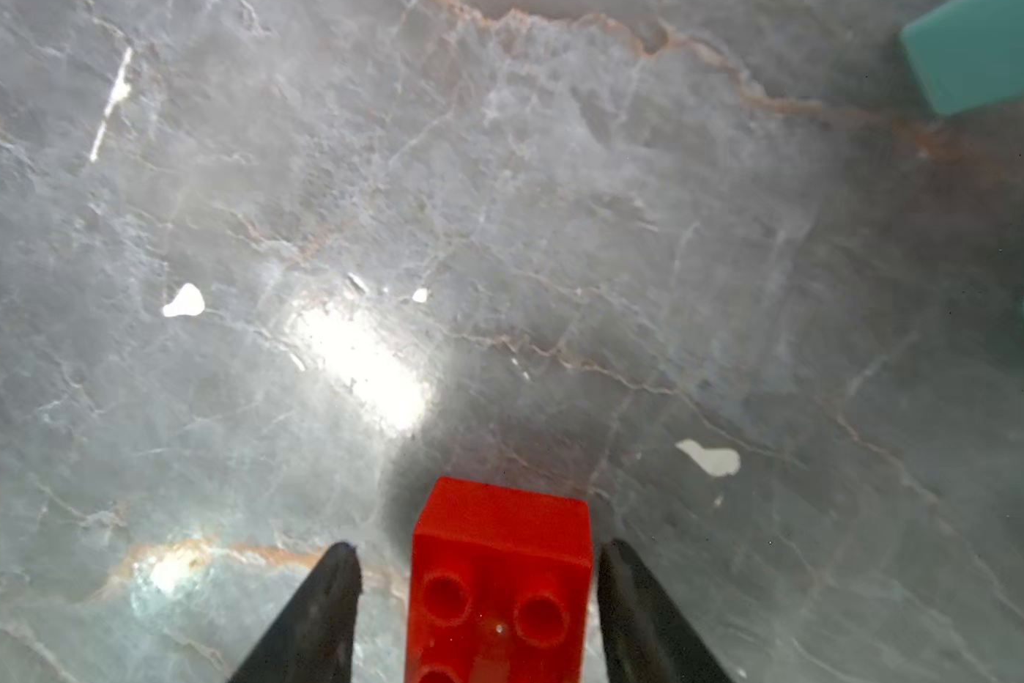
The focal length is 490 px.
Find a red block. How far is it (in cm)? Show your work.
Position in the image: (501, 550)
Edge pixels: (411, 592), (586, 610)
Size in pixels = sqrt((586 - 411)^2 + (610 - 592)^2) = 176 px
True size ≈ 3.0 cm
Distance = focal length * true size / size in pixels = 490 * 3.0 / 176 = 8.4 cm
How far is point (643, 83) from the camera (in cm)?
9.1
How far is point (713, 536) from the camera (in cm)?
9.7
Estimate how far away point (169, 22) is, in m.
0.106
